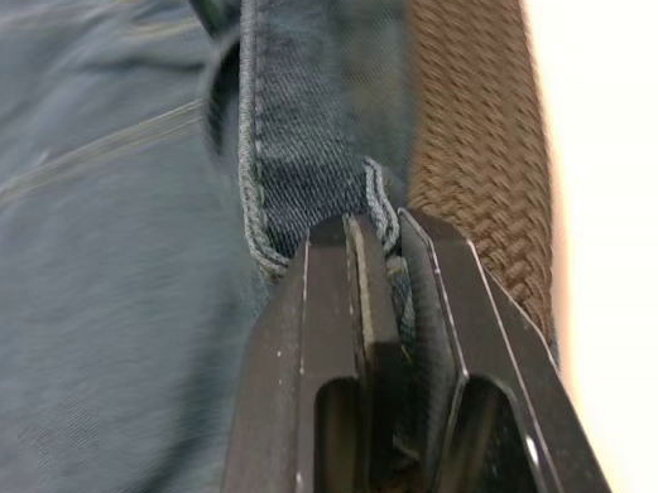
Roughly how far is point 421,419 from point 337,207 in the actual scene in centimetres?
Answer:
5.1 centimeters
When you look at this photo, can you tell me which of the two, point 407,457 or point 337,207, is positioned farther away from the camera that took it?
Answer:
point 337,207
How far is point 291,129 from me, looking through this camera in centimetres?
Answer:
11.4 centimeters
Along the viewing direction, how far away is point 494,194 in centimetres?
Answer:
11.7 centimeters
